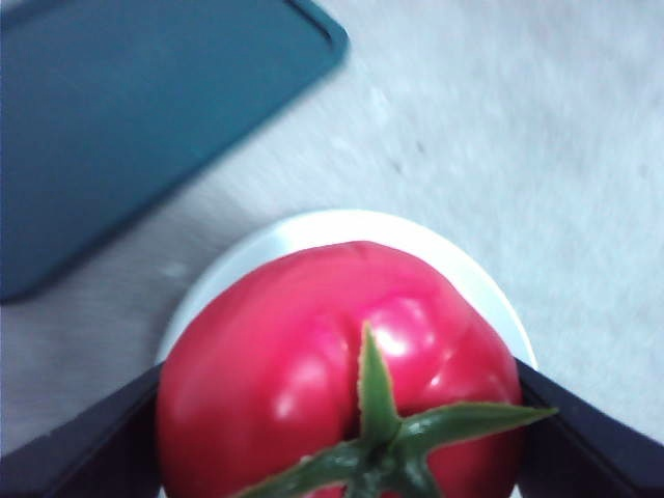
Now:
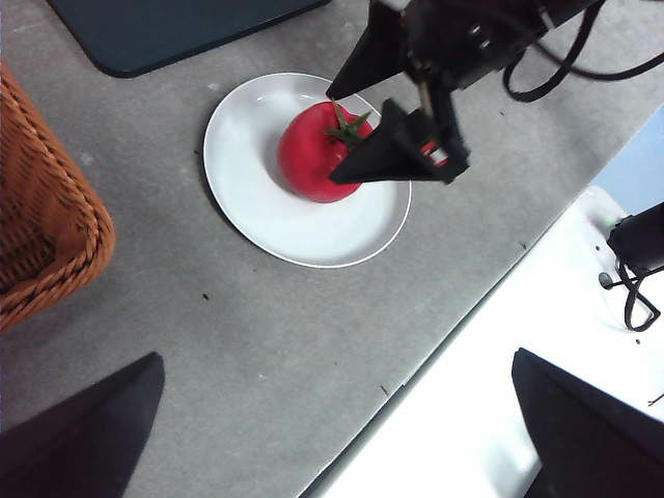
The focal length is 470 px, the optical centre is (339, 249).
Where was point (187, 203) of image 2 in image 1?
out of view
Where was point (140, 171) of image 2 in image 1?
hidden
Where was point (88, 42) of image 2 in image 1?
out of view
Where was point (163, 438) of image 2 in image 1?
out of view
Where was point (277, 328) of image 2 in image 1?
out of view
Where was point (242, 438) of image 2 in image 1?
out of view
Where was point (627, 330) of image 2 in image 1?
out of view
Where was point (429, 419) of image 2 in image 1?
out of view
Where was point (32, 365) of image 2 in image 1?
out of view
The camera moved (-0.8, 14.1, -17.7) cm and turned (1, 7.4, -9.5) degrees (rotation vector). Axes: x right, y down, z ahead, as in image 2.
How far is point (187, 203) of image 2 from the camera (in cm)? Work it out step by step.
Match in image 1: out of view, so can't triangulate
Estimated depth: about 37.6 cm
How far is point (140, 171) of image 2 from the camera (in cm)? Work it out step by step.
Match in image 1: hidden, so can't triangulate
Estimated depth: about 37.1 cm
